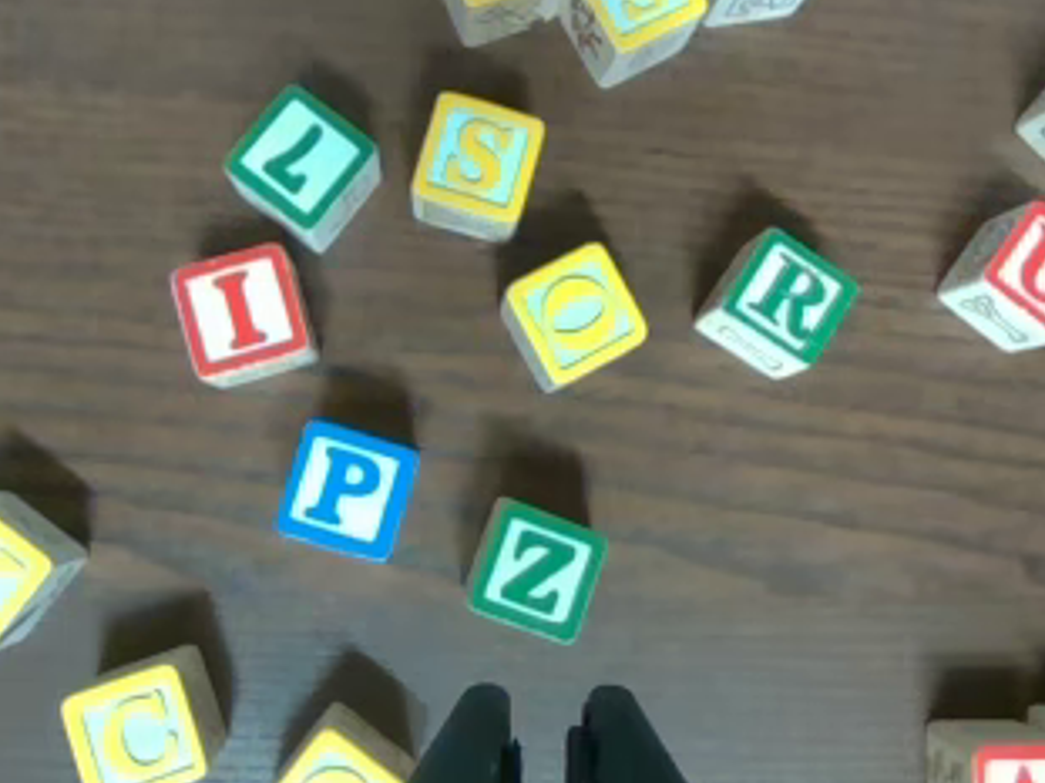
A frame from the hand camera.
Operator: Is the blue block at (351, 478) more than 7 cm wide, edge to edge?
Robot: no
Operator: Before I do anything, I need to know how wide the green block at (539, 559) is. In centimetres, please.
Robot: Somewhere near 3.1 cm.
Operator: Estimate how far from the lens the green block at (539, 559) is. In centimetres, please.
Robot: Its depth is about 28.4 cm.
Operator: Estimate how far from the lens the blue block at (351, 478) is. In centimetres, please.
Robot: Roughly 28.1 cm.
